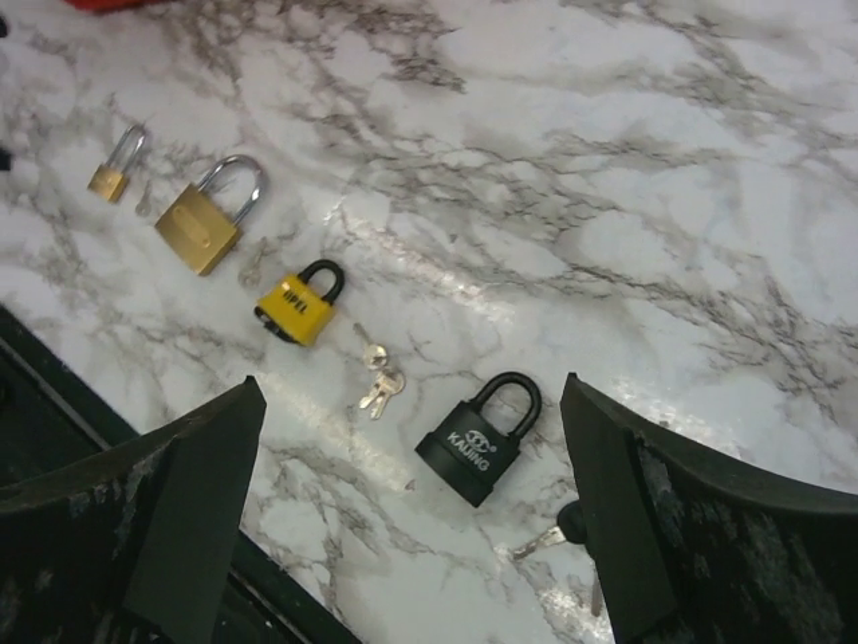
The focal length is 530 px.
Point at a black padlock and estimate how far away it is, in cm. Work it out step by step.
Position in the image: (465, 450)
Opposite edges: (444, 480), (534, 382)
Apparent span = sqrt((534 - 444)**2 + (480 - 382)**2) = 133 px
Actual span ~ 8.8 cm
Depth = focal length * actual span / apparent span = 530 * 8.8 / 133 = 35.1 cm
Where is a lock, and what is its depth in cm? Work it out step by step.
Position in the image: (195, 227)
Opposite edges: (177, 253), (257, 163)
Apparent span = sqrt((257 - 177)**2 + (253 - 163)**2) = 120 px
Actual span ~ 10.0 cm
Depth = focal length * actual span / apparent span = 530 * 10.0 / 120 = 44.2 cm
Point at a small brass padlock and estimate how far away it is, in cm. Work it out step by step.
Position in the image: (109, 181)
Opposite edges: (102, 196), (137, 125)
Apparent span = sqrt((137 - 102)**2 + (196 - 125)**2) = 79 px
Actual span ~ 7.4 cm
Depth = focal length * actual span / apparent span = 530 * 7.4 / 79 = 49.6 cm
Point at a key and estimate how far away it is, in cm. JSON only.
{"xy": [389, 383], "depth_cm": 38.9}
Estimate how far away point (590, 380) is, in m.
0.358
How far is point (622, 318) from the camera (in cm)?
35.9
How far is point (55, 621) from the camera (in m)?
0.069
